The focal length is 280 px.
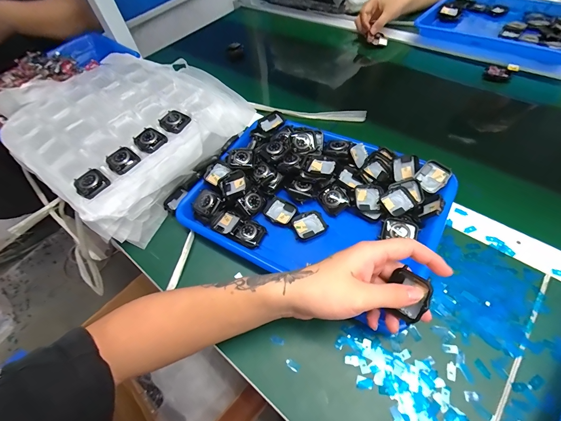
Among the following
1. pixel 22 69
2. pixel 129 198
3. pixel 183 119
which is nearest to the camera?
pixel 129 198

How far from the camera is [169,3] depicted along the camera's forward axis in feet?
4.04

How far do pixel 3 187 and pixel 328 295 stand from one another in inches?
52.84

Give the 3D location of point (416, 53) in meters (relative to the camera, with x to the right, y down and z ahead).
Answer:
(0.308, -0.356, 0.629)

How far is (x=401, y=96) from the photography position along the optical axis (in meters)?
1.58

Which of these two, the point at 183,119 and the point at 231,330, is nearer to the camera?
the point at 231,330

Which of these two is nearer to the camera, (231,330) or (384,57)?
(231,330)

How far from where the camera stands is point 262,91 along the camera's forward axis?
103.5 centimetres

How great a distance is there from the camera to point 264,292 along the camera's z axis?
256mm

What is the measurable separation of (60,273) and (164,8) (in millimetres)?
1268

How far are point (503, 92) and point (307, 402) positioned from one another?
0.65 metres

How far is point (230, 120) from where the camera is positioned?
47.0 centimetres

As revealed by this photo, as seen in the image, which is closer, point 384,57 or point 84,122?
point 84,122

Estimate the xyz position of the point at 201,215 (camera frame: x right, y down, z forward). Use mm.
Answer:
(-114, 7, 399)

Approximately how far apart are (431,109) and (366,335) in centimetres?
155.8

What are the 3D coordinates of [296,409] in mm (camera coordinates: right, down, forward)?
(17, 201, 280)

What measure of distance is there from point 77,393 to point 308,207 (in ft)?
1.04

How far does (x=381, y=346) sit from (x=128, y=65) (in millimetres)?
635

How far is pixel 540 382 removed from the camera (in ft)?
0.88

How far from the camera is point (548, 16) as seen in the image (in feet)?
1.95

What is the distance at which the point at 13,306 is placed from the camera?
121.1cm

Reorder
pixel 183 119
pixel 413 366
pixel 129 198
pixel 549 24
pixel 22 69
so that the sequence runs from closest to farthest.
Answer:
pixel 413 366
pixel 129 198
pixel 183 119
pixel 549 24
pixel 22 69

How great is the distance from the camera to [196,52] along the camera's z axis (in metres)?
0.82
